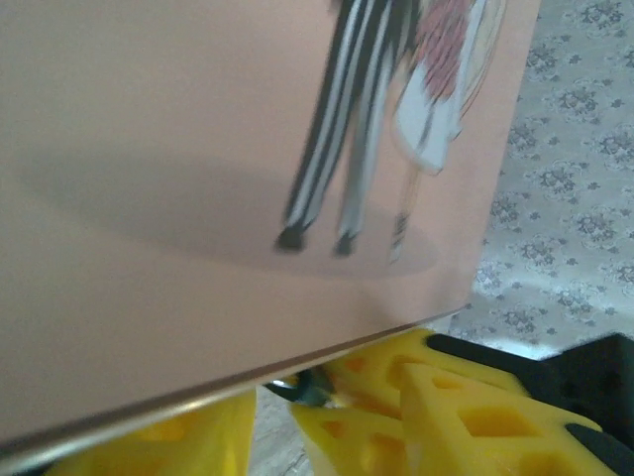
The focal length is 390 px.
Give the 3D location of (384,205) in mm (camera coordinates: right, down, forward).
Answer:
(16, -8, 98)

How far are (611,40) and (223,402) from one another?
2.292 ft

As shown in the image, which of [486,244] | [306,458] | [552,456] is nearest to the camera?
[552,456]

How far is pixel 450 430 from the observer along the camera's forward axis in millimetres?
61

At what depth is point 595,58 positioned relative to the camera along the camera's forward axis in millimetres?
547

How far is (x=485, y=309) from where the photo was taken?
0.666 m

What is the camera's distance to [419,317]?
0.441ft

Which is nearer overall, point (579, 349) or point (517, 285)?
point (579, 349)

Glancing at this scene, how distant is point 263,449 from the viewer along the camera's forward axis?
23.1 cm

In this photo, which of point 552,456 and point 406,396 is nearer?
point 552,456

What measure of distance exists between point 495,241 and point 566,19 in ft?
1.121

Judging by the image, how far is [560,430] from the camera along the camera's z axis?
60 millimetres

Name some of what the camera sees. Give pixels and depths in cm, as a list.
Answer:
- padlock (302,390): 10.7 cm

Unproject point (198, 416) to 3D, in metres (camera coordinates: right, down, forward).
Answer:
(-0.021, 0.030, 0.065)

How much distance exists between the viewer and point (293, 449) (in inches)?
10.45

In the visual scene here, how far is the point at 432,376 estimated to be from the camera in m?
0.081

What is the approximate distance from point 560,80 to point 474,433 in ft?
2.154

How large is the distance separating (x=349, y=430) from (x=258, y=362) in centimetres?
4.1
